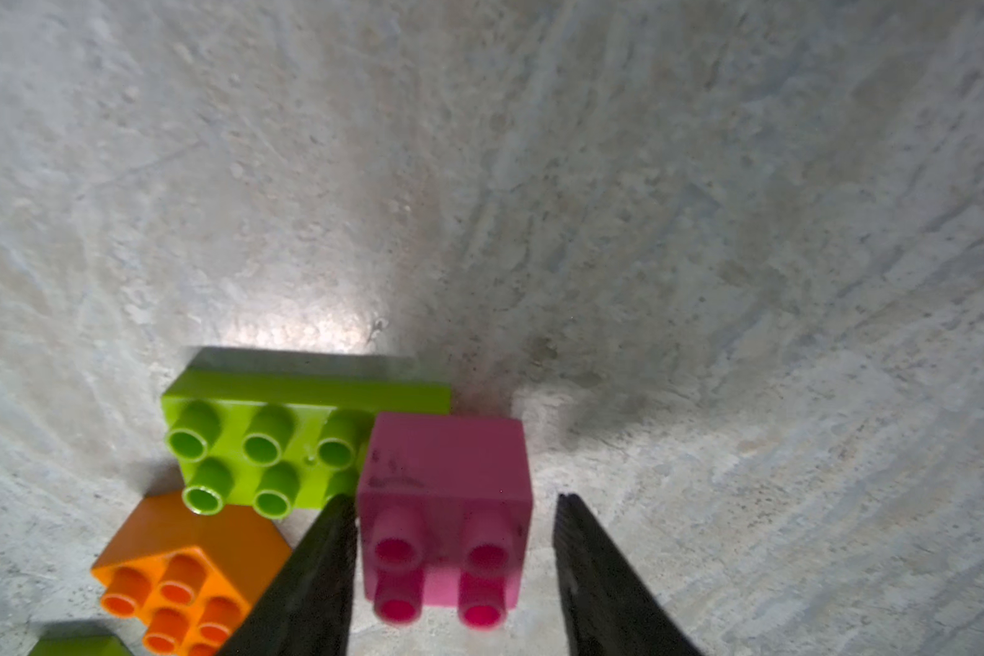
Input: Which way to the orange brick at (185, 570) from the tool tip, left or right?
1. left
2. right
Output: 1.
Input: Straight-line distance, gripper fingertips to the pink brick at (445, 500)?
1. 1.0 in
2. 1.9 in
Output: 1.
